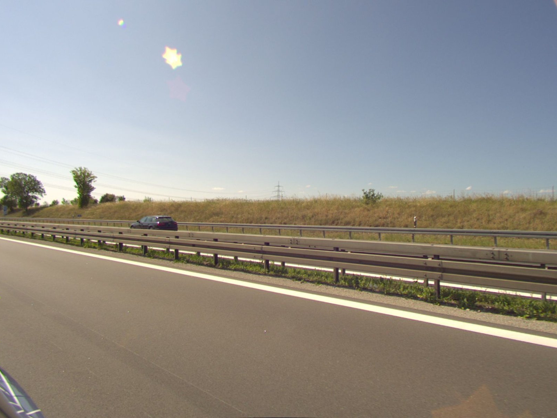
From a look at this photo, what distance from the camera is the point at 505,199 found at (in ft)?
78.2

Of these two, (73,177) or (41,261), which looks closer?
(41,261)

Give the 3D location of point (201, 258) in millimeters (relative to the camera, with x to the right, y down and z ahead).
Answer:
(-2638, 1634, 11908)

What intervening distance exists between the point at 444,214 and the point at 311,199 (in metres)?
14.8

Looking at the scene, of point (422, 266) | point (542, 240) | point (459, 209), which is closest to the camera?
point (422, 266)

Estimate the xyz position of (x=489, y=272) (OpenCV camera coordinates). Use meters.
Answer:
(3.15, 0.92, 5.14)

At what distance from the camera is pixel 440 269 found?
219 inches

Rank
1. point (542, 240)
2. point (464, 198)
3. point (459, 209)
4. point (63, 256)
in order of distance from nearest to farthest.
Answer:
point (63, 256), point (542, 240), point (459, 209), point (464, 198)

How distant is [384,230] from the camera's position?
2046 cm

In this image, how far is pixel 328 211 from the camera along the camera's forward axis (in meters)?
28.5

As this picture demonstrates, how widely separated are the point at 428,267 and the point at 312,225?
21.8 m

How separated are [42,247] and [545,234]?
22.6 m

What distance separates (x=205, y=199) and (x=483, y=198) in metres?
30.1

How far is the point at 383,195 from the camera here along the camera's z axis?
97.6 ft

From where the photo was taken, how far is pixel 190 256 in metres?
12.5

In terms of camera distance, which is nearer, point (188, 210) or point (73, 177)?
point (188, 210)

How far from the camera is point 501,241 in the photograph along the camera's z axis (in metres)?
17.5

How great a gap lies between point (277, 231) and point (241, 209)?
886 cm

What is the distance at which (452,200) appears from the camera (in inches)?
1026

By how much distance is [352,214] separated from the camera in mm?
26951

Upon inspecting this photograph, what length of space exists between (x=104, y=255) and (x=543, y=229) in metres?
20.9

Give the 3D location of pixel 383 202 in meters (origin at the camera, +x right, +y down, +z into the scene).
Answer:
(8.98, -0.56, 29.68)

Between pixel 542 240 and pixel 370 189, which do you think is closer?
pixel 542 240
